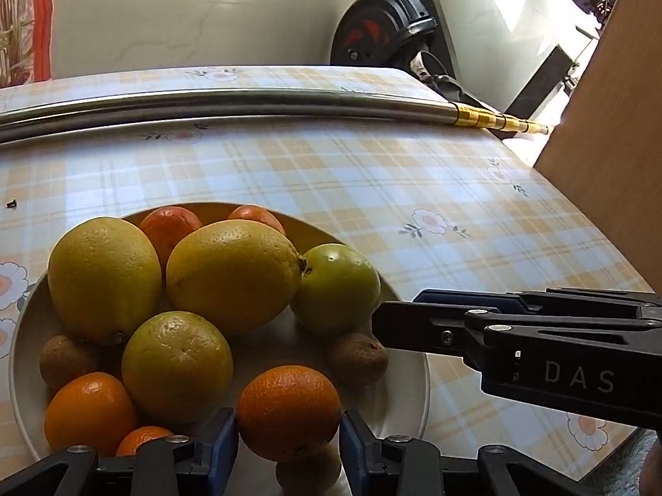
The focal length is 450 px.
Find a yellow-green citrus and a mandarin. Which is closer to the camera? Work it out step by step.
Yellow-green citrus: at (176, 367), depth ≈ 16.0 cm
Mandarin: at (289, 412), depth ≈ 13.6 cm
Comparison: 13.6 < 16.0
Closer: mandarin
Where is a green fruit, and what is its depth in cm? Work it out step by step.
Location: (337, 290)
Edges: (324, 337), (351, 248)
Size in pixels = √((351 - 324)² + (337 - 248)²) = 93 px
Real size ≈ 4.6 cm
Depth = focal length · real size / size in pixels = 450 · 4.6 / 93 = 22.3 cm
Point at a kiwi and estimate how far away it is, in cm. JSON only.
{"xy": [307, 474], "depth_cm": 15.3}
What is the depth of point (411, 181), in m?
0.375
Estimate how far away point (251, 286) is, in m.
0.192
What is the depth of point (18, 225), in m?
0.254
